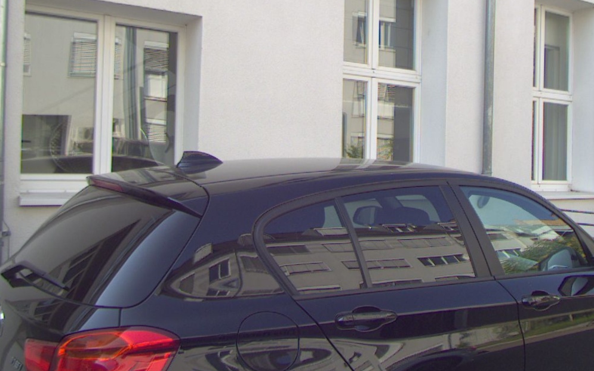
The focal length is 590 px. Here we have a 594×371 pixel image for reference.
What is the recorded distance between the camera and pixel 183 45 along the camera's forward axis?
16.4 feet

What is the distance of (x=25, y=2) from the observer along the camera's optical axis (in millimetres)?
4448

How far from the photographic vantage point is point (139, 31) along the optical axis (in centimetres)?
620

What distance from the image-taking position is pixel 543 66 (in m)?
8.35

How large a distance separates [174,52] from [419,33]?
2863mm

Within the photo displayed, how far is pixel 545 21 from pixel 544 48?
373 millimetres

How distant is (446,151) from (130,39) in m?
3.77

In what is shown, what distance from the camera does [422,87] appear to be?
6.48 m

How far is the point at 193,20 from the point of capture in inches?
187

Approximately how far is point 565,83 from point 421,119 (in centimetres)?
282

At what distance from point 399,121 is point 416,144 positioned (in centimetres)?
94

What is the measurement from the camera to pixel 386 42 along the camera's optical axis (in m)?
7.38

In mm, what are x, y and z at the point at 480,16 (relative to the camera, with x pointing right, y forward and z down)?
(2030, 6445, -1807)

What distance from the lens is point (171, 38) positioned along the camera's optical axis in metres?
5.11

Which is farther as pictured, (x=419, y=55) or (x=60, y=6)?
(x=419, y=55)

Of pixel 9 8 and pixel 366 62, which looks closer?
pixel 9 8

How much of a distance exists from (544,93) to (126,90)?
5.91 m

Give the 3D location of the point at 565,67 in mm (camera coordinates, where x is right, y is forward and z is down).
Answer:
(3678, 8017, -1559)

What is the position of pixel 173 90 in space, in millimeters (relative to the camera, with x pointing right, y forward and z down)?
(-1086, 5113, -805)

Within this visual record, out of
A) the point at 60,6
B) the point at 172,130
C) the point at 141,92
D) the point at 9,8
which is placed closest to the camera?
the point at 9,8

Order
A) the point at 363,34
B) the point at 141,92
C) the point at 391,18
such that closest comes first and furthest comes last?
the point at 363,34 < the point at 391,18 < the point at 141,92

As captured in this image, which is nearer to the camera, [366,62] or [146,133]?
[146,133]

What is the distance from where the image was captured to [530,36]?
765 cm
